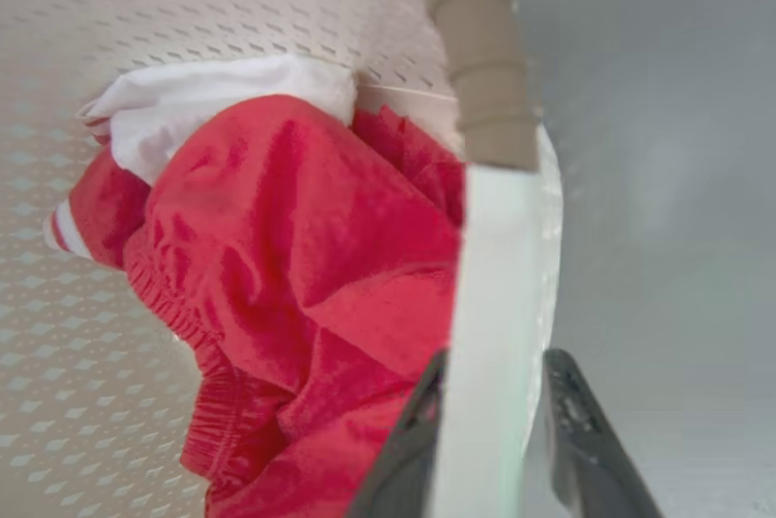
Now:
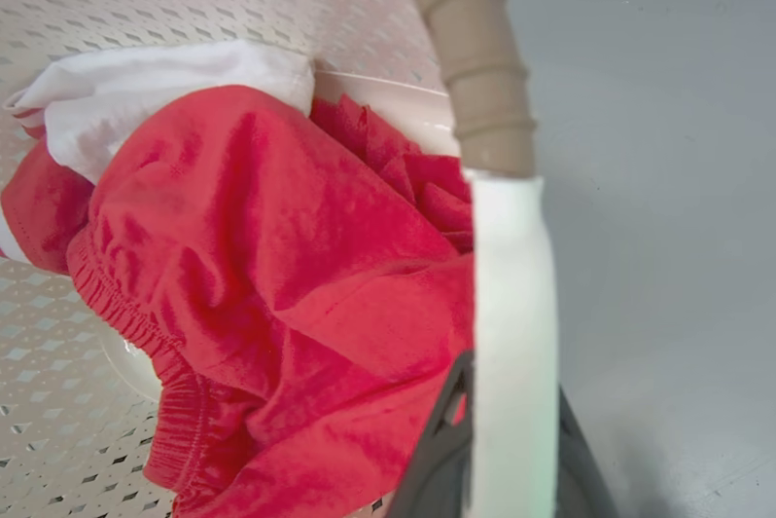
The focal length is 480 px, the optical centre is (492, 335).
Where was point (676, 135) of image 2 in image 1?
out of view
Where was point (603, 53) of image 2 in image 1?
[748, 128]
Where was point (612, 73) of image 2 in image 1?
[759, 162]
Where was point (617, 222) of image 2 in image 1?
[740, 393]
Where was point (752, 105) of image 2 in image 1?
out of view
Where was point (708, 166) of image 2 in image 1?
out of view
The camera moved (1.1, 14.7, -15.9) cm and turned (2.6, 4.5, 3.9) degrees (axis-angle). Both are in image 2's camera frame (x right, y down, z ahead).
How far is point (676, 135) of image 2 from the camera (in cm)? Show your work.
In image 1: out of view, so can't triangulate
Depth by eye ≈ 43.7 cm
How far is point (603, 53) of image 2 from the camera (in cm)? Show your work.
In image 1: (748, 128)
Lens distortion: small
Without the rotation = (748, 128) rotated by (-2.6, -4.5, -3.9) degrees = (684, 146)
Parallax in y = 146 − 53 = 93 px
Pixels from centre = 146 − 335 = -189 px
Depth = (focal length × move down − pixels from centre × move ahead) / parallax = (480 × 14.7 − (-189) × (-15.9)) / 93 = (7056 − 3005.1) / 93 = 4050.9 / 93 = 43.6 cm
